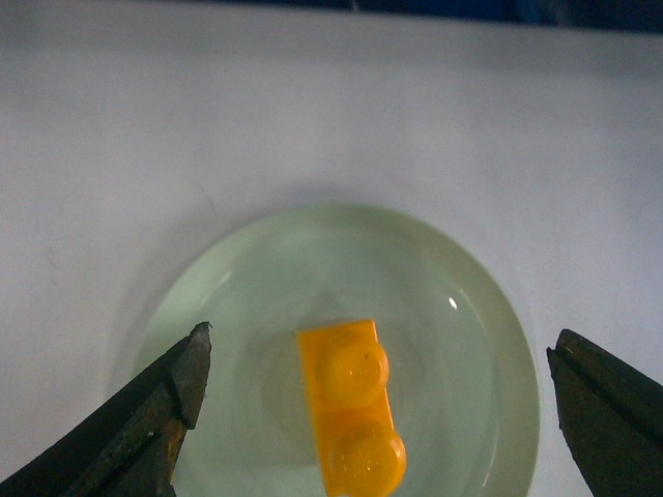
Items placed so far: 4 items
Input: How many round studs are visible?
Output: Two studs
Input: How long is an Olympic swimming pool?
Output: 50 metres
Input: Compute the depth of the yellow block seen at <351, 402> in camera coordinates. Give it in centimetres. Digits only.
Output: 14.4
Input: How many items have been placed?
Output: 4 items
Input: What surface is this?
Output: It is a plain, smooth white surface, like a tabletop.
Input: what is distance of the spot at pixel <167, 280> to the camera
Give it in centimetres. Digits only.
Output: 19.0
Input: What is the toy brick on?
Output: A pale green plate
